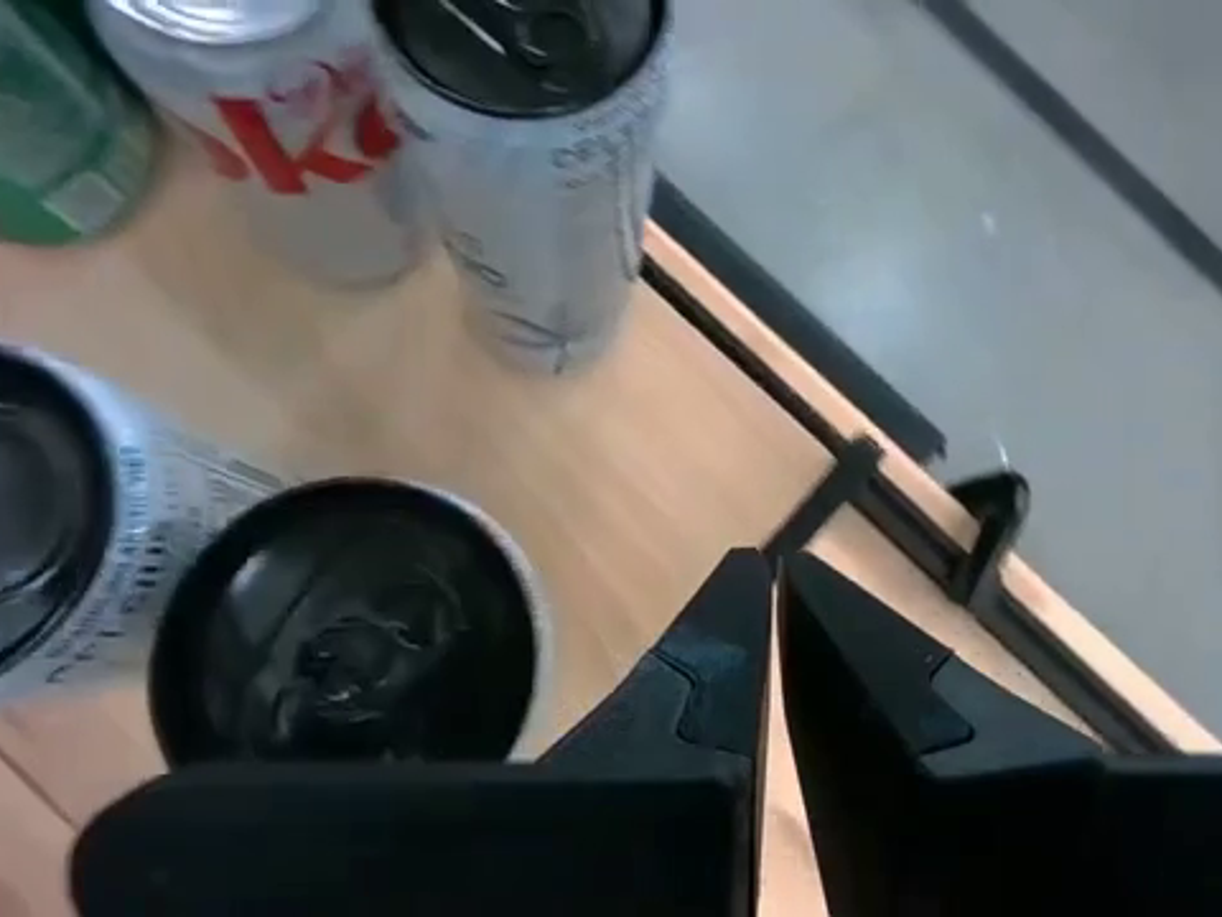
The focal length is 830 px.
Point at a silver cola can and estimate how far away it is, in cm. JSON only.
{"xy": [67, 500], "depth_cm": 12.1}
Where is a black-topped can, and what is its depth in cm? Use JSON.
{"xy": [355, 635], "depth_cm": 12.1}
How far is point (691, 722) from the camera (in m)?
0.063
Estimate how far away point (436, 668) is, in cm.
12.2
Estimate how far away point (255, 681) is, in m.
0.118
